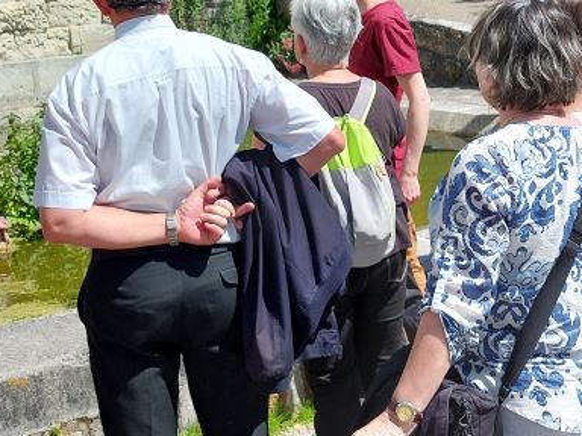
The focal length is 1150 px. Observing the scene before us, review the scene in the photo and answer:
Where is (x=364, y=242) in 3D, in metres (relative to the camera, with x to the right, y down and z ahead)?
(0.18, 0.06, 2.86)

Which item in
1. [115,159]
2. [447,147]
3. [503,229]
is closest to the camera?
[503,229]

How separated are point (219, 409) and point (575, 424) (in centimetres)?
79

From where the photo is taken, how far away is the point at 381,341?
9.90 ft

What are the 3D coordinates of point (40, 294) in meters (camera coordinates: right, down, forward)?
(-1.31, 0.40, 6.04)

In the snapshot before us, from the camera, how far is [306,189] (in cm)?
257

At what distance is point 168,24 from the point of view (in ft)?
8.29

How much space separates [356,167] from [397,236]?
0.90 ft

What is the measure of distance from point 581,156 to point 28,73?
35.3ft

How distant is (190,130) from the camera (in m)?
2.46

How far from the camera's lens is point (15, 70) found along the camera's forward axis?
12171mm

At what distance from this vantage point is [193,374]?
2521 millimetres

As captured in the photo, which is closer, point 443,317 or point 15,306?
point 443,317

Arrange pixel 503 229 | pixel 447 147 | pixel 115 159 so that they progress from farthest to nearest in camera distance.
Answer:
pixel 447 147 → pixel 115 159 → pixel 503 229

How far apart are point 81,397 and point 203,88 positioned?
52.8 inches

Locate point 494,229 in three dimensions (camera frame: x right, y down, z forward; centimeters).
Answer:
(37, 2, 206)

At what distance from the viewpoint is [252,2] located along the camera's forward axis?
12.6m

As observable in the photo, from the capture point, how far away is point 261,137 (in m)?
2.61

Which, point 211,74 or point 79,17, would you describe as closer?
point 211,74

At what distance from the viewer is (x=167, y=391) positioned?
2516 millimetres

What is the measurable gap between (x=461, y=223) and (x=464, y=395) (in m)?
0.31

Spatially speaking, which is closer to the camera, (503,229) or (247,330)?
(503,229)

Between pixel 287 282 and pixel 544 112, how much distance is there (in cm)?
68
